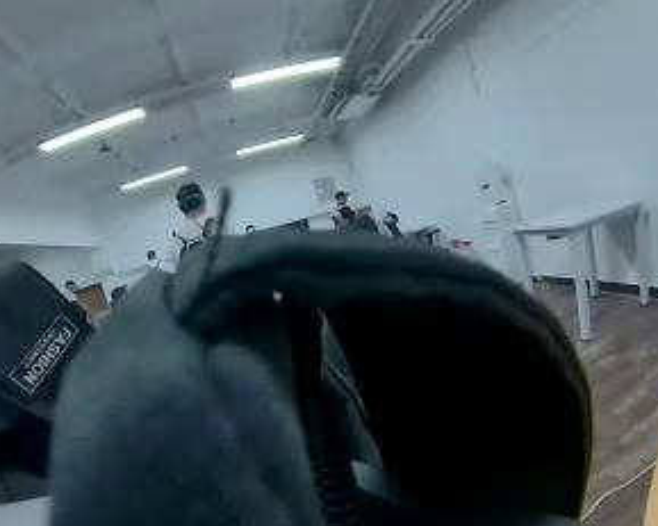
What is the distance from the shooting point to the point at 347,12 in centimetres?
381.8

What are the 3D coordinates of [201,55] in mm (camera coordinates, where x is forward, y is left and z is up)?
(3735, 1506, 2611)

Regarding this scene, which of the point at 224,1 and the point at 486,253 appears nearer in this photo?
the point at 224,1

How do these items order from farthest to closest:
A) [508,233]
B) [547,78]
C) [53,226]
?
1. [53,226]
2. [508,233]
3. [547,78]

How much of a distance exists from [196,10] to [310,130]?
10.263 feet

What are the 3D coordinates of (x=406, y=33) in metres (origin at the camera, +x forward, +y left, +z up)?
(3.897, -1.037, 2.849)

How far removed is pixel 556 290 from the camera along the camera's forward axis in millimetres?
3019

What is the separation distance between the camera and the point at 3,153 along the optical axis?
3.468m

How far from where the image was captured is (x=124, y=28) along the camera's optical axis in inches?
107.95

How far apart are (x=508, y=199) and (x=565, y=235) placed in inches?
66.22

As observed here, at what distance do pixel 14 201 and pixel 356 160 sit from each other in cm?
564.9

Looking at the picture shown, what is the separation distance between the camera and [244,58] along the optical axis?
412.1cm

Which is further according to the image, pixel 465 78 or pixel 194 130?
pixel 194 130

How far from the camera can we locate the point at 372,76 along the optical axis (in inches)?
173.17

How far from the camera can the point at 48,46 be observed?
7.943ft

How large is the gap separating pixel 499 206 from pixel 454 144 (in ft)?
3.631

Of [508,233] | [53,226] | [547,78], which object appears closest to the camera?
[547,78]

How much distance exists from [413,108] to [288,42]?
6.320 ft

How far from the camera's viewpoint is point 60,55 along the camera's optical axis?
2.618m

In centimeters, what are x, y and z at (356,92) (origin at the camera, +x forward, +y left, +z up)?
(478.0, -44.5, 247.5)

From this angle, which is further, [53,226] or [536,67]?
[53,226]

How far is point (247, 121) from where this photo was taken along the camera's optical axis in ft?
19.019

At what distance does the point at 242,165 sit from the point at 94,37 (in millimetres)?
3287
